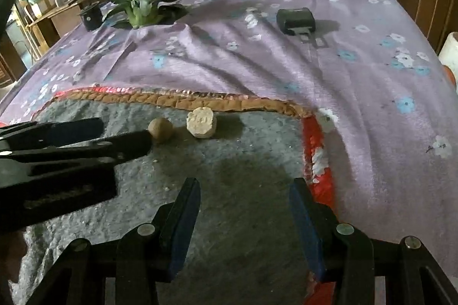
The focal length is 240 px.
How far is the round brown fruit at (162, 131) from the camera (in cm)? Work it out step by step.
Real size ~ 2.1 cm
Edges: (155, 118), (167, 140)
Size in the image = sqrt((167 - 155)**2 + (140 - 118)**2) = 25 px
Depth = focal length * real size / size in the image = 240 * 2.1 / 25 = 20.2 cm
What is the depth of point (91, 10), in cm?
45.6
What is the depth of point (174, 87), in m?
0.248
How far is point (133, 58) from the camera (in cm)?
32.1
